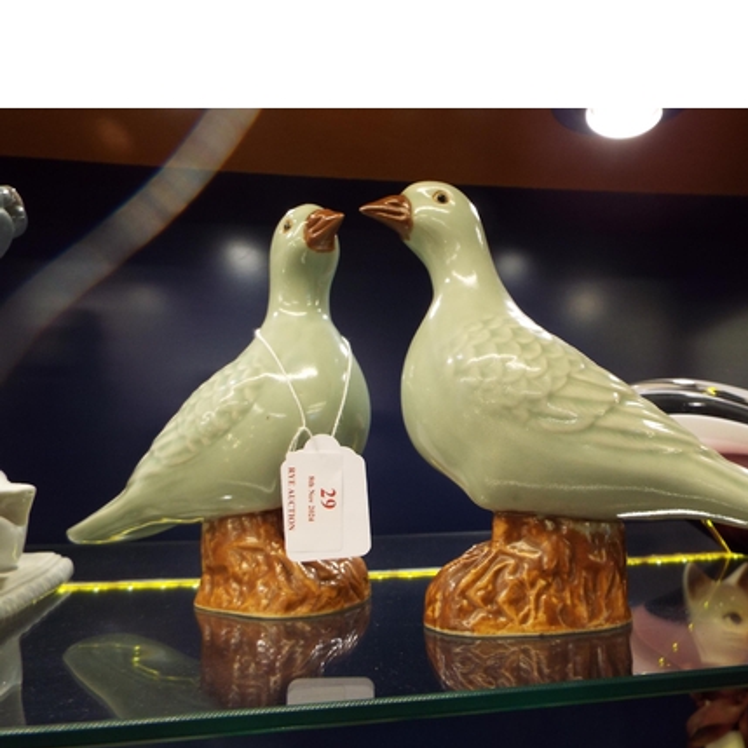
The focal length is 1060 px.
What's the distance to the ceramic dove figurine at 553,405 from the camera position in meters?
0.389 meters.
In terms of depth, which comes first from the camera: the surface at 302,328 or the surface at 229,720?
The surface at 229,720.
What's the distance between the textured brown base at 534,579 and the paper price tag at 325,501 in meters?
0.088 meters.
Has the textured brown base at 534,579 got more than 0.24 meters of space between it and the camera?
Yes.
